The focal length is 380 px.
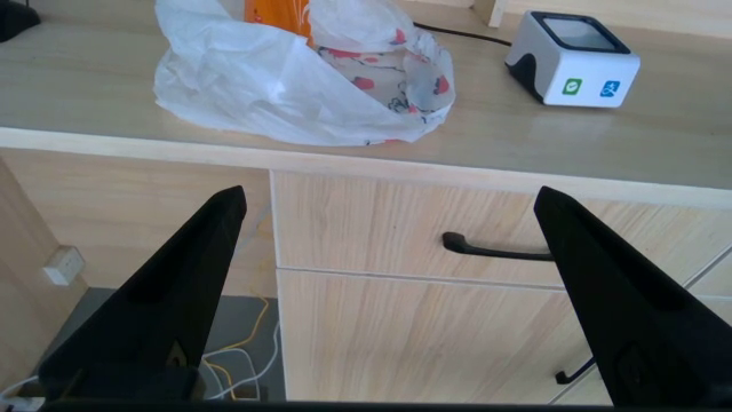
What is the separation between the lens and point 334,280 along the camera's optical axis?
1.364 feet

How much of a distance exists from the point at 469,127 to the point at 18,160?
1037mm

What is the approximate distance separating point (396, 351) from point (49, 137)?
445mm

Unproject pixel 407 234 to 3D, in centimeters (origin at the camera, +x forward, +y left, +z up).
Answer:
(36.5, -4.2, -2.0)

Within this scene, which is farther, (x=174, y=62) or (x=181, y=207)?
(x=181, y=207)

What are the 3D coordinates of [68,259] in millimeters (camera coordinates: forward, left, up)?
(1043, 821, -126)

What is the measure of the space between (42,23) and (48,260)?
820 millimetres

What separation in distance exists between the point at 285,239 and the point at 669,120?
44.2 cm

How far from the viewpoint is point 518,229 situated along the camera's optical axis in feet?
1.18

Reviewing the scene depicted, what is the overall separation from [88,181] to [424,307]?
0.89 meters

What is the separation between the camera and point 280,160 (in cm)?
30.5

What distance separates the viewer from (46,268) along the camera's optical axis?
1.01 m

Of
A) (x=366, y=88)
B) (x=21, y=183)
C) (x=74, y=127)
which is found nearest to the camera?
(x=74, y=127)

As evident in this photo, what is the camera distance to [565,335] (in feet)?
1.60

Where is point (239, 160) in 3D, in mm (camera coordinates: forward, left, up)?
(305, 101, 43)

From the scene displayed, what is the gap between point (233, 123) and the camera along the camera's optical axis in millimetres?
305

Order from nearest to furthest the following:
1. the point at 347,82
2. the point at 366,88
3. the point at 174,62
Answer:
the point at 347,82 → the point at 174,62 → the point at 366,88

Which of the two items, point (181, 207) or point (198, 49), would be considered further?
point (181, 207)

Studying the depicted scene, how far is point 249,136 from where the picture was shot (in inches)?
12.12

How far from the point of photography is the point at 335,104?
0.23 metres

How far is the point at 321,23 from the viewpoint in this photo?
1.513 feet

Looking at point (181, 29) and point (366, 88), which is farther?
point (366, 88)

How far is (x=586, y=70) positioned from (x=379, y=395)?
545 mm
